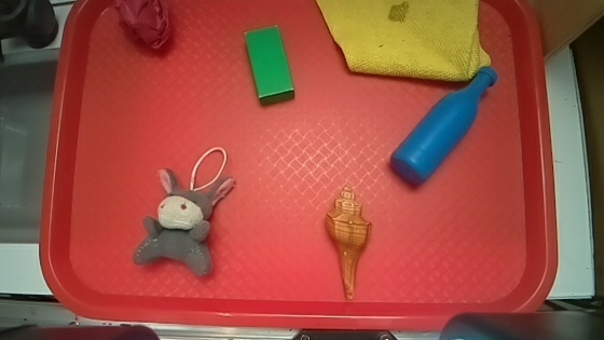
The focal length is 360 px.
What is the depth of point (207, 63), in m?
0.32
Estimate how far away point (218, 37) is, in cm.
32.0
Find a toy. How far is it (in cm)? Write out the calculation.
Location: (348, 230)
Edge pixels: (335, 246), (369, 237)
Span in pixels = sqrt((369 - 335)^2 + (246 - 237)^2) = 35 px
Actual span: about 2.7 cm
Distance from the camera = focal length * actual span / span in pixels = 360 * 2.7 / 35 = 27.8 cm
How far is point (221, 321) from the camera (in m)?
0.29
